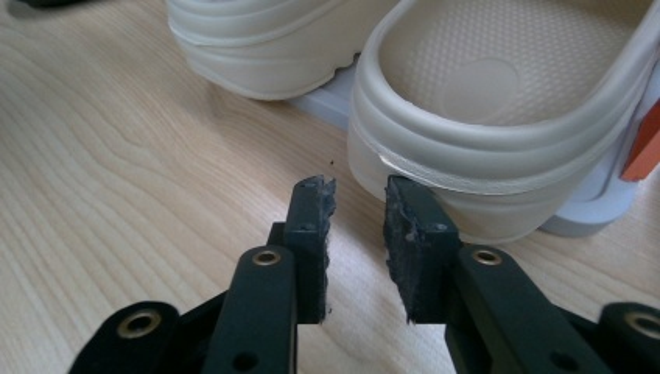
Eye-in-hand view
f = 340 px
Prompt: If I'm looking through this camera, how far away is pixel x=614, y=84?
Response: 8.2 cm.

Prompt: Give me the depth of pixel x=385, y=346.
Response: 12.1 cm.

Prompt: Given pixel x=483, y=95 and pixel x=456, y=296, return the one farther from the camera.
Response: Pixel x=483, y=95.

